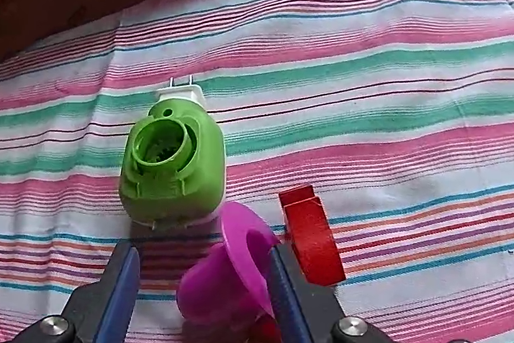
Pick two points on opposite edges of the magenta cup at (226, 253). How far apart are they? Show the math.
Real size ≈ 4.7 cm
Opposite edges: (223, 322), (230, 201)
Size in pixels = √((230 − 223)² + (322 − 201)²) = 121 px
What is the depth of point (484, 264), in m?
0.134
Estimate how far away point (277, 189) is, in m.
0.187
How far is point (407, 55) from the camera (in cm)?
20.8
